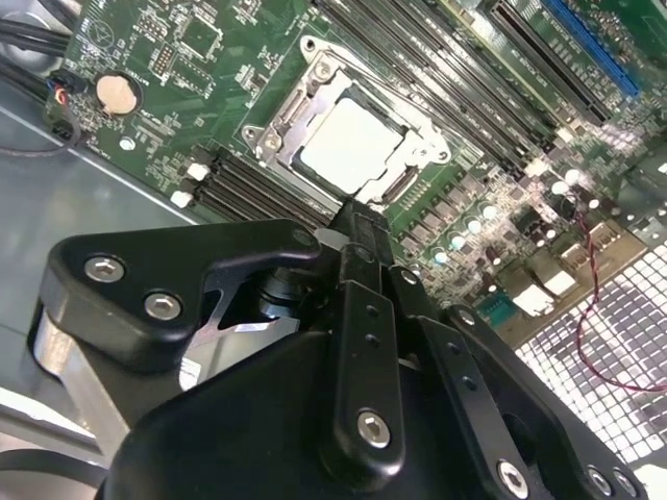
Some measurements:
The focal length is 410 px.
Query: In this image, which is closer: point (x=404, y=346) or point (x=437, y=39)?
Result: Point (x=404, y=346).
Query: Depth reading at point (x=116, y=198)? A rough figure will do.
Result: 23cm.
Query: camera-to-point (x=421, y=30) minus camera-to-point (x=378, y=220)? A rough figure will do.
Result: 4cm.
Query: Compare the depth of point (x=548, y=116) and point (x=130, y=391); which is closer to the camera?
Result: Point (x=130, y=391).
